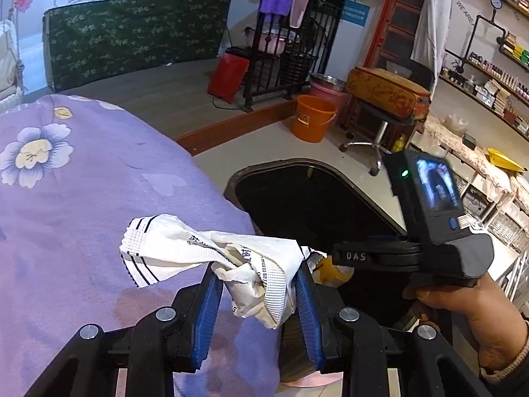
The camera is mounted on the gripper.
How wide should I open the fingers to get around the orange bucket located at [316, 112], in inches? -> About 9.6 in
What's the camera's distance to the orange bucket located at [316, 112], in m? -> About 1.604 m
